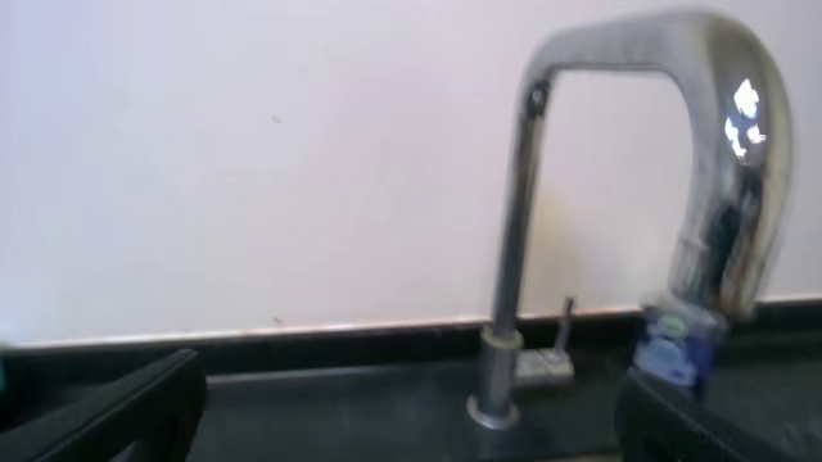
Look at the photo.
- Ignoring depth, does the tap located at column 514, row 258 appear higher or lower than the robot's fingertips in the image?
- higher
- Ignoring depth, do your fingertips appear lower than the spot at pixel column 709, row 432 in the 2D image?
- no
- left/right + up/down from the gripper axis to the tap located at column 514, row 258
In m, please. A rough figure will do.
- right by 0.08 m, down by 0.11 m
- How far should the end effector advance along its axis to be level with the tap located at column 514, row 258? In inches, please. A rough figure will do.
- 9 in
